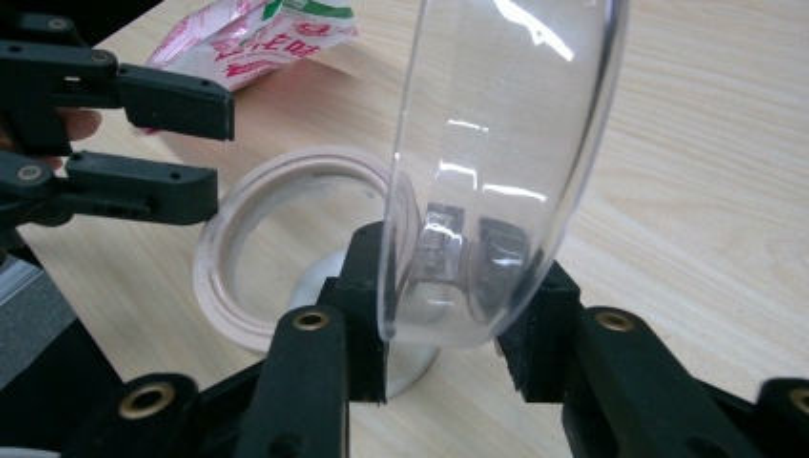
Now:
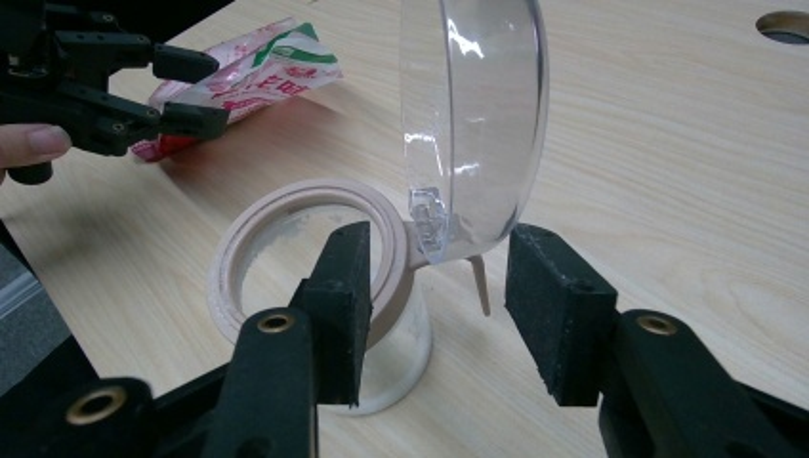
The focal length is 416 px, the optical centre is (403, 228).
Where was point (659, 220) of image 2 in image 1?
[716, 186]
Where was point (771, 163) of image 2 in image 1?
out of view
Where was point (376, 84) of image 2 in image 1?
[392, 44]
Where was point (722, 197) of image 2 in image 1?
[788, 159]
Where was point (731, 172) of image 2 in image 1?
[798, 131]
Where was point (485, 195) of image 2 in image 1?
moved
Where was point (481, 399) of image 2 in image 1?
hidden
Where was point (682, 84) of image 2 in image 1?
[735, 35]
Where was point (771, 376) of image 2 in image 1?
out of view
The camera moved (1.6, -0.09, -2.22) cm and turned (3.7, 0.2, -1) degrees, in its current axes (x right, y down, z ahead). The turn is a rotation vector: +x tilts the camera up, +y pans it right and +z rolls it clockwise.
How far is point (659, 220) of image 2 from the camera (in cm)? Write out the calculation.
Match in image 1: (716, 186)
Lens distortion: small
With the camera's turn undone = (716, 186) rotated by (-3.7, -0.2, 1) degrees = (713, 218)
Parallax in x = 713 − 659 = 54 px
Pixels from centre = 713 − 403 = 310 px
Depth = (focal length × move right − pixels from centre × move ahead) ÷ parallax = (416 × 1.6 − 310 × (-2.22)) ÷ 54 = (665.6 − (-688.2)) ÷ 54 = 1353.8 ÷ 54 = 25.1 cm
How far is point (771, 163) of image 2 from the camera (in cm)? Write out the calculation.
Match in image 1: out of view, so can't triangulate
Depth ≈ 25.6 cm
